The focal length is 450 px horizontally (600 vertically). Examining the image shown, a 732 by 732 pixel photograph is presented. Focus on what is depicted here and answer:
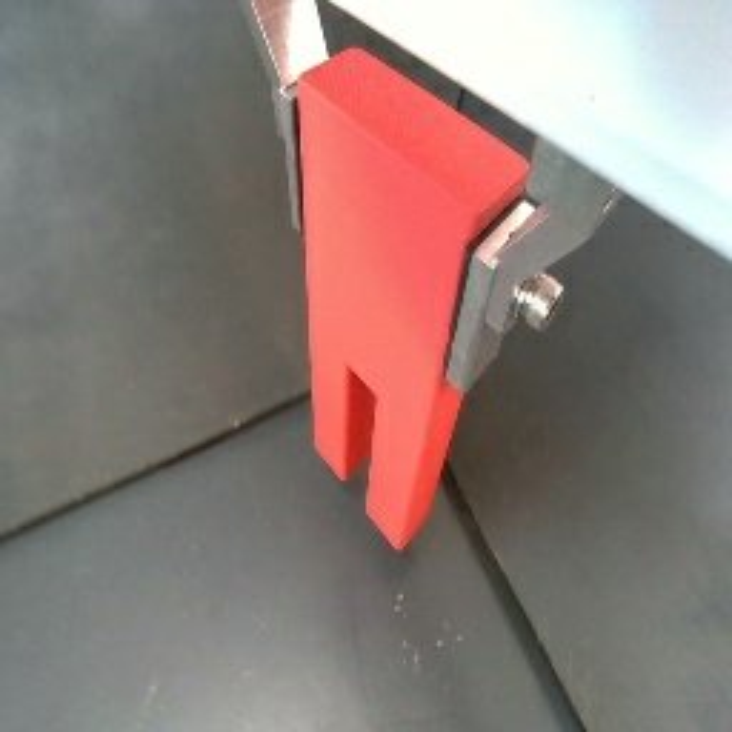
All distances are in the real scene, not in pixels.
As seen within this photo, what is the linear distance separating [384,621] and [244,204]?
18.9 cm

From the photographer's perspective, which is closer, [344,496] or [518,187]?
[518,187]

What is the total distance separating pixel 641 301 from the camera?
0.206m

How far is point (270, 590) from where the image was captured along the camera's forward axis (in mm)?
234

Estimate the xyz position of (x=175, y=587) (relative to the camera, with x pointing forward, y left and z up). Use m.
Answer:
(0.234, 0.095, -0.086)

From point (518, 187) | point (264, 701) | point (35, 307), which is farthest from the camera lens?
point (35, 307)

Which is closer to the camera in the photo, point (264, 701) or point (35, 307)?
point (264, 701)

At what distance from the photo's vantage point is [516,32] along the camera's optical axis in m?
0.073

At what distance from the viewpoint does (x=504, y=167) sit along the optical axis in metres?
0.111

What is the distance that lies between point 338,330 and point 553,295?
0.086 m

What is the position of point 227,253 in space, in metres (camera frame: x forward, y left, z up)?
(0.260, 0.076, 0.051)

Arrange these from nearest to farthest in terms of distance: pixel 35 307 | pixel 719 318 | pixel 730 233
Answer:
pixel 730 233
pixel 719 318
pixel 35 307

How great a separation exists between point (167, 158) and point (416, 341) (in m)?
0.182

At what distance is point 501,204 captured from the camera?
0.109 m

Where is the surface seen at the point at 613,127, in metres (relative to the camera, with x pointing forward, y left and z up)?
(0.068, -0.039, 0.028)

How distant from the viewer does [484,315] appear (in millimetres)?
115

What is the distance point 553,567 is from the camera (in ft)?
0.695

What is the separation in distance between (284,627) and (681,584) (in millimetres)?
178

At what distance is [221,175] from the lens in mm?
255

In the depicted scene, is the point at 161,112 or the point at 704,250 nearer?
the point at 704,250

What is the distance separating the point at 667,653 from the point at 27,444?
1.033ft

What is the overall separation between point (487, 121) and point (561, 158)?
8.50 inches

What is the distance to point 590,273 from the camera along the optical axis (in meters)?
0.223
